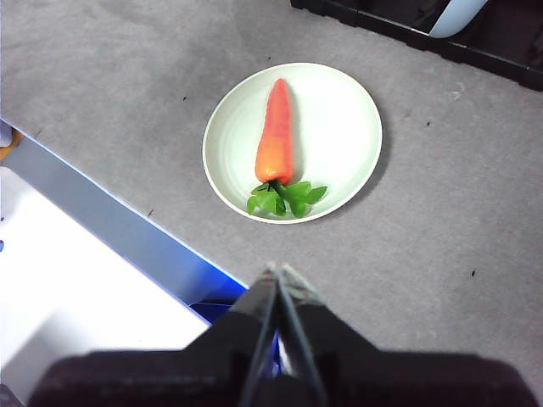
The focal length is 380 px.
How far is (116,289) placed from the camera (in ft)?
1.354

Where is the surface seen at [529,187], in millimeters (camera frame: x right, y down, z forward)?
(243, -14, 373)

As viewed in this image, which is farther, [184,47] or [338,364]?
[184,47]

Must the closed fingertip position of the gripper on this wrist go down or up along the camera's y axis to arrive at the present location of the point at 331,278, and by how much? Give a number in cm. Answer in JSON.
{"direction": "down", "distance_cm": 5.0}

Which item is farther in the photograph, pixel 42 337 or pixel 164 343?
pixel 42 337

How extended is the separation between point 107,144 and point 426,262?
1.319 ft

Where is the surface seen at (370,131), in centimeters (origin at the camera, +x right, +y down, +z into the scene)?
(9.8, -7.5, 40.9)

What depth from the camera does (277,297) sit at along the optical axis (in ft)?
0.364

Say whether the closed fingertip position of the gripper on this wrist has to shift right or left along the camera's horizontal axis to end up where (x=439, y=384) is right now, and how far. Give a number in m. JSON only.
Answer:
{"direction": "right", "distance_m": 0.022}

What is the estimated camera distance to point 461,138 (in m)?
0.404

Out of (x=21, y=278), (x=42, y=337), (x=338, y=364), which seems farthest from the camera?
(x=21, y=278)

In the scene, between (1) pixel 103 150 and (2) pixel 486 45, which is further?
(1) pixel 103 150

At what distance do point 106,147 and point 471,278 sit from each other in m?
0.441

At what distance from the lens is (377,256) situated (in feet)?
1.245

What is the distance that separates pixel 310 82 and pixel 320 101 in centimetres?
2.6

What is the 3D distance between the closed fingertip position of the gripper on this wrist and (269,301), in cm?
3.0

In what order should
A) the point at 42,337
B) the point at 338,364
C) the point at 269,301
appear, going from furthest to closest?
the point at 42,337 → the point at 269,301 → the point at 338,364

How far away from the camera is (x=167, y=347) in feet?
1.242

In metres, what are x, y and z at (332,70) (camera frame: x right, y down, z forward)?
(0.061, -0.149, 0.435)

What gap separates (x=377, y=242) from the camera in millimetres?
384

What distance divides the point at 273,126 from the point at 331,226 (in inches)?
4.88

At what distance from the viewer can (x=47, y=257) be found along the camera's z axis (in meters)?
0.442

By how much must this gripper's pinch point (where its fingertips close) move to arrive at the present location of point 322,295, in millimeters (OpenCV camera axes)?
(44, 66, 243)

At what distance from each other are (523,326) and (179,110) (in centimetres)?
43.6

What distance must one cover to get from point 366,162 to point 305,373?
33.7 cm

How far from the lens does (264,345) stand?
3.77 inches

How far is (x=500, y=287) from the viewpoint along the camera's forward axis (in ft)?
1.144
